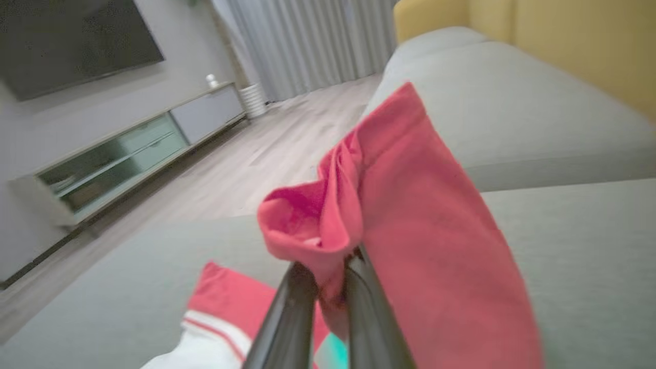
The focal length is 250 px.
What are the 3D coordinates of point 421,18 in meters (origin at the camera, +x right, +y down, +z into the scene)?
(0.778, -1.573, 2.081)

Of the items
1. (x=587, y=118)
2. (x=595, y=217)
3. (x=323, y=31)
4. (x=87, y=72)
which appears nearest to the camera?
(x=595, y=217)

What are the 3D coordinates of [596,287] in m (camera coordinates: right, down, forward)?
(0.184, 0.057, 0.165)

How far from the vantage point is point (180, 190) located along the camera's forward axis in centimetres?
179.6

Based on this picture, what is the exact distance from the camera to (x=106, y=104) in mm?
1878

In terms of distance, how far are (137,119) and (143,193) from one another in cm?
64.5

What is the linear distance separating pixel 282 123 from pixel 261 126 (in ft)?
1.016

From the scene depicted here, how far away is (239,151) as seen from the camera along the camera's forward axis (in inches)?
84.70

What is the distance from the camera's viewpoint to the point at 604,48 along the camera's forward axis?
0.497 metres

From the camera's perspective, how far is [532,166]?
14.72 inches

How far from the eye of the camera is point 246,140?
241.0 cm

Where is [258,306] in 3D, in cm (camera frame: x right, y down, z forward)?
(-5.9, 8.6, 21.2)

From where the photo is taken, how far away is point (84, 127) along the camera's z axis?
5.720ft

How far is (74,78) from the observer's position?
1.642 meters

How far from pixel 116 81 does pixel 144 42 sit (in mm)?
456

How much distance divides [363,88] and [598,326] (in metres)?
2.860

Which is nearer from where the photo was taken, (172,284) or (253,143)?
(172,284)

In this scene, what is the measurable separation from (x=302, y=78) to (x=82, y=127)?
8.376ft

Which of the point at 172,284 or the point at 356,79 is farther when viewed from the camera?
the point at 356,79

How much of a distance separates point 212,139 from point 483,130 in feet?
9.799

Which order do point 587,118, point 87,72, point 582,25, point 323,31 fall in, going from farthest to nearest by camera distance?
1. point 323,31
2. point 87,72
3. point 582,25
4. point 587,118

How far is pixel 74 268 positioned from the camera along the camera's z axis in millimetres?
1321

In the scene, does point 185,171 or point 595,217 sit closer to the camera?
point 595,217
